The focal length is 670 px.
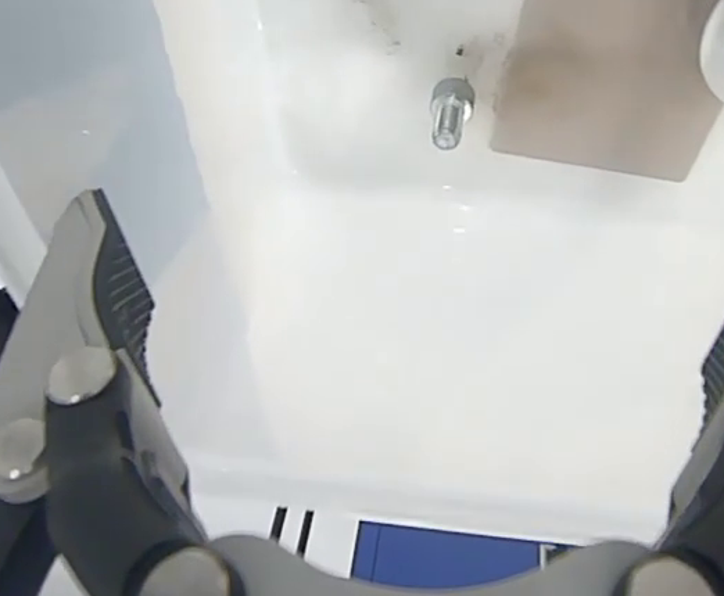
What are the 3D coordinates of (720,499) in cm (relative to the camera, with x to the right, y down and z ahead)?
(3.8, 2.1, 7.1)

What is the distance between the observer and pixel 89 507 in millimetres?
79

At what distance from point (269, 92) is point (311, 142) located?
0.071 ft

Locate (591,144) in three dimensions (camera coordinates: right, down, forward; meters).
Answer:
(0.070, -0.045, 0.188)

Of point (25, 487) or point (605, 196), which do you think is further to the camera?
point (605, 196)

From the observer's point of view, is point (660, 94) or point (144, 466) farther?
point (660, 94)

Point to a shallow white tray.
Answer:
[369,341]

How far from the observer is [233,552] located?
0.232 ft

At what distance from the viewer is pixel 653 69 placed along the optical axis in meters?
0.16

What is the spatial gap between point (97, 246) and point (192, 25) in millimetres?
94

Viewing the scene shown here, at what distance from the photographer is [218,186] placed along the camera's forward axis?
8.93 inches

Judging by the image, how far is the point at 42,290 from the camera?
0.10m

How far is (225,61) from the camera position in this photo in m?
0.18

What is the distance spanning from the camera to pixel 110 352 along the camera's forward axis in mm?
94

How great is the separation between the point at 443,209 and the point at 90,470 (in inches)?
6.25

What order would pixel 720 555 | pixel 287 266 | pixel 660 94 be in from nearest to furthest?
1. pixel 720 555
2. pixel 660 94
3. pixel 287 266

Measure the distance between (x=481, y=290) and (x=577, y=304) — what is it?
37 mm

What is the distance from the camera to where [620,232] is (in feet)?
0.71
